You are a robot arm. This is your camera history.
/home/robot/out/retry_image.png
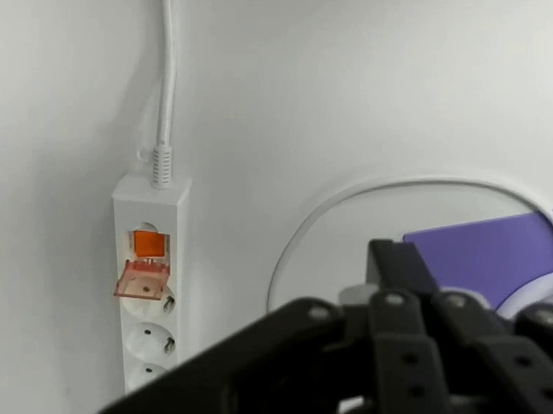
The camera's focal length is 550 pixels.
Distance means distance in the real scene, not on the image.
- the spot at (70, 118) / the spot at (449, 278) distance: 0.305 meters
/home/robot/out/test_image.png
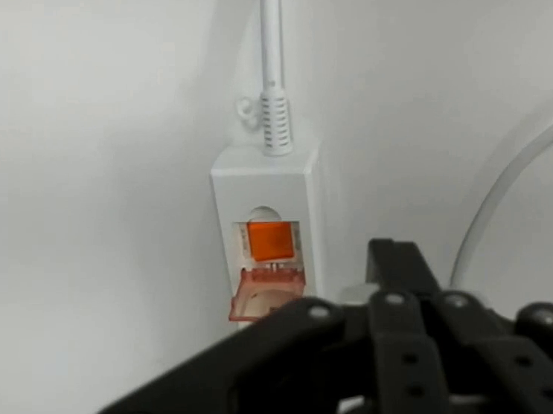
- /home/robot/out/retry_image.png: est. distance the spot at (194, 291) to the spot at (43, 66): 0.200 meters
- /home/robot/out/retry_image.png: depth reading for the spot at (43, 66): 0.372 meters
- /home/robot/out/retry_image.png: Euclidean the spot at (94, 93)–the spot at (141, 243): 0.107 meters
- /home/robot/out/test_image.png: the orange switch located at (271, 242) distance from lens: 0.255 meters
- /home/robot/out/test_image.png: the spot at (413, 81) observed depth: 0.252 meters
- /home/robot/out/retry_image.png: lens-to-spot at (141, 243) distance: 0.382 meters
